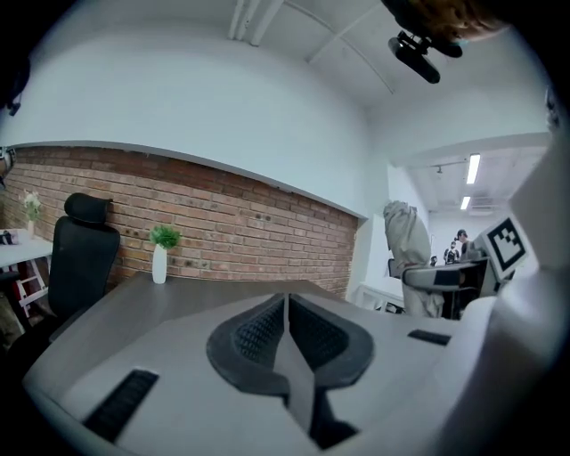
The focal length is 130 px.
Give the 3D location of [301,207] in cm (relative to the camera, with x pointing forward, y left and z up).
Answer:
(106.1, -13.2, 15.9)

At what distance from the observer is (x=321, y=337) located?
6.7cm

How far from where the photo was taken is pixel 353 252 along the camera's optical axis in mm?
1420

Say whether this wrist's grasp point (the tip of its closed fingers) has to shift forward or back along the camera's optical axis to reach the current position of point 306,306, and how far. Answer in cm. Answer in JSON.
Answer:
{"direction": "back", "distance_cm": 2.6}

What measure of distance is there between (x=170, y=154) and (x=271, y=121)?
26.00 inches

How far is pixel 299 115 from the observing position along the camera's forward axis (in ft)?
2.905

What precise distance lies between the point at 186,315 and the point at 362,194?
160.2cm

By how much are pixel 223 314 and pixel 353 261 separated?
138.7 cm

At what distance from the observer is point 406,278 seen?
159mm

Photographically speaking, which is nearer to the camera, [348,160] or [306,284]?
[306,284]

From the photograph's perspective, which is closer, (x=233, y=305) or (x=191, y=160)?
(x=233, y=305)

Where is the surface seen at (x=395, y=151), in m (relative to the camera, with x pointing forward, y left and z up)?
(1.196, -1.309, 0.900)

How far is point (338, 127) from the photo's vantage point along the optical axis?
111.3cm

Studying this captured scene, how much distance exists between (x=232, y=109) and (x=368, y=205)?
1.498 m

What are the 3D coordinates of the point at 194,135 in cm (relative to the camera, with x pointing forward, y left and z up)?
(56.3, 48.8, 49.9)

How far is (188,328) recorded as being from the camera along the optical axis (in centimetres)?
30.4

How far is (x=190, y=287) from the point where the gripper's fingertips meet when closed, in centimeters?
73.9

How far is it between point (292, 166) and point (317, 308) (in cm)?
90.5

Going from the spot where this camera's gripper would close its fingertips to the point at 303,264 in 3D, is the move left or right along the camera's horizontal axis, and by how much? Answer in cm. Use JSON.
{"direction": "right", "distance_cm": 14.3}

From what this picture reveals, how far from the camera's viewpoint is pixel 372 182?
4.309 ft

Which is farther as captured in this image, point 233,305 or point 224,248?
point 224,248

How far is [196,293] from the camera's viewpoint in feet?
1.788

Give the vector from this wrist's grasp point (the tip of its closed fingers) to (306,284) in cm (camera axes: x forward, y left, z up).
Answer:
(87.3, -16.0, -38.4)

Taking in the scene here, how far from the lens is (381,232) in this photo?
1374mm

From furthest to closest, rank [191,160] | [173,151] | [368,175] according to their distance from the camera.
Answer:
[368,175]
[191,160]
[173,151]

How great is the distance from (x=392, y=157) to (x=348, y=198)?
0.891m

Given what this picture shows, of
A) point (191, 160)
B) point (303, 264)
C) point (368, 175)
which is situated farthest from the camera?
point (368, 175)
